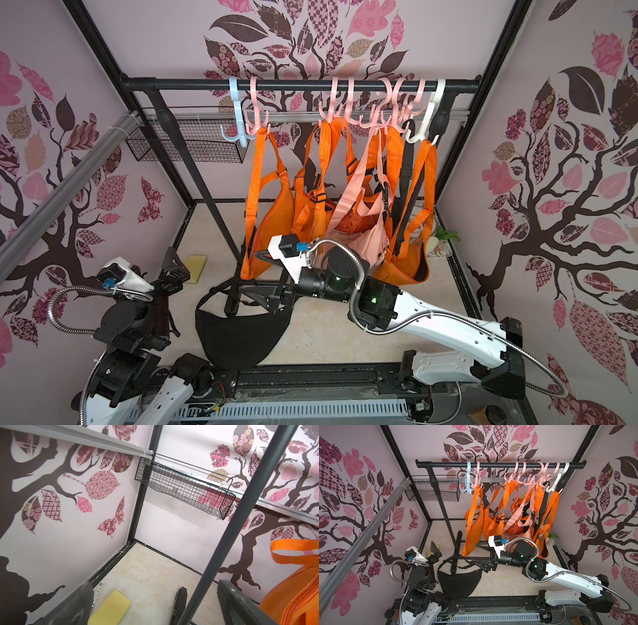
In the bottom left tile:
What is the distance between the camera and the yellow sponge at x=109, y=612 (centimetres)? Reply in plain English.
The camera is separated from the yellow sponge at x=109, y=612 by 40.0 cm.

How far is the point at x=91, y=619 from me, looking through this camera (centimetres)? Reply in plain English.
The camera is separated from the point at x=91, y=619 by 36.9 cm.

Please report the distance between the lens and the point at x=268, y=573. I need it in centimetres. Reply in plain English.
The range from the camera to the point at x=268, y=573 is 66.2 cm.

Would you say the point at x=50, y=566 or the point at x=265, y=540 is farther from the camera? Reply in plain English.
Seen from the camera, of the point at x=50, y=566 and the point at x=265, y=540 the further one is the point at x=265, y=540.

I want the one farther from the camera, the point at x=75, y=572 or the point at x=245, y=597. Reply in plain English.
Of the point at x=75, y=572 and the point at x=245, y=597, the one sitting further away is the point at x=75, y=572.

What's the camera's distance to the point at x=230, y=601 (centimetres)? Reply in plain English.
The image puts the point at x=230, y=601 at a depth of 7.6 cm.

